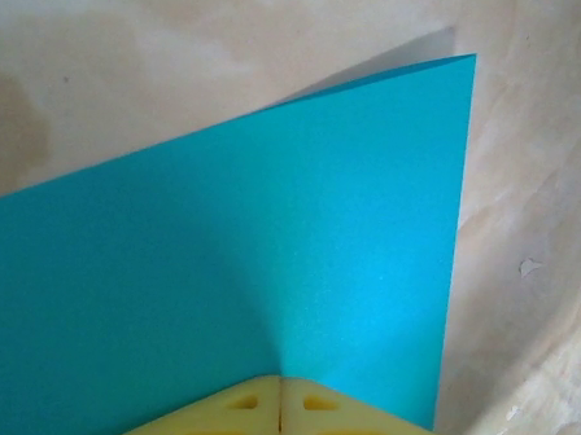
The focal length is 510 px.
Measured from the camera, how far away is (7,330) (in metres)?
0.057

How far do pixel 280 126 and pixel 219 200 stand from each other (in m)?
0.014

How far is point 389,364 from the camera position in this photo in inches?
4.54

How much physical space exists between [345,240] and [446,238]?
33mm

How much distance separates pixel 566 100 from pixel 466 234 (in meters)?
0.049

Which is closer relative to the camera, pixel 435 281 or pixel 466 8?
pixel 466 8

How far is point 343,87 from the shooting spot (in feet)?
0.261

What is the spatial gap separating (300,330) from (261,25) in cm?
5.2

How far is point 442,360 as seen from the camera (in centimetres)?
13.9

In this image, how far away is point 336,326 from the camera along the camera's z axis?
9.8cm

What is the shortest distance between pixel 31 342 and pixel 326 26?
58 millimetres

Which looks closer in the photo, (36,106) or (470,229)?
(36,106)

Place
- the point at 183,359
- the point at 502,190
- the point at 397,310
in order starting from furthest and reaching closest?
the point at 502,190
the point at 397,310
the point at 183,359

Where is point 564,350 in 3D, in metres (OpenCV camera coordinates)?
(0.117, 0.057, 0.220)

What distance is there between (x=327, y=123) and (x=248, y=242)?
22 mm

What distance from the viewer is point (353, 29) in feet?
0.256

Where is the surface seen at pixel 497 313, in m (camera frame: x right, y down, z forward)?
(0.062, 0.029, 0.154)

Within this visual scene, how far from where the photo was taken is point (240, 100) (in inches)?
2.70

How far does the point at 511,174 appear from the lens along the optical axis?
0.130 metres

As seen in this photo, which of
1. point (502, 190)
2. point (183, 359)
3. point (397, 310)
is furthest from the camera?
point (502, 190)

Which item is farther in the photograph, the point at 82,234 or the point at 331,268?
the point at 331,268

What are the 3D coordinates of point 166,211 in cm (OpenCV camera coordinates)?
(-1.6, -0.1, 6.6)

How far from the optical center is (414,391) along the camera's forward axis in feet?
0.421
